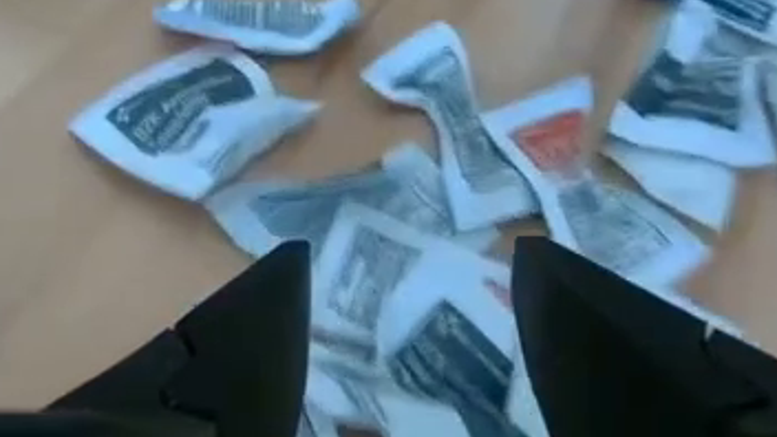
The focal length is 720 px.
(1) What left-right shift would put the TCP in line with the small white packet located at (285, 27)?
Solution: 1.1 inches left
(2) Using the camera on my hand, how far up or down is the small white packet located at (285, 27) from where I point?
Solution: 0.5 inches up
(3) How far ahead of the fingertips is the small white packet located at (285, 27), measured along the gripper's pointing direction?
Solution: 4.3 inches
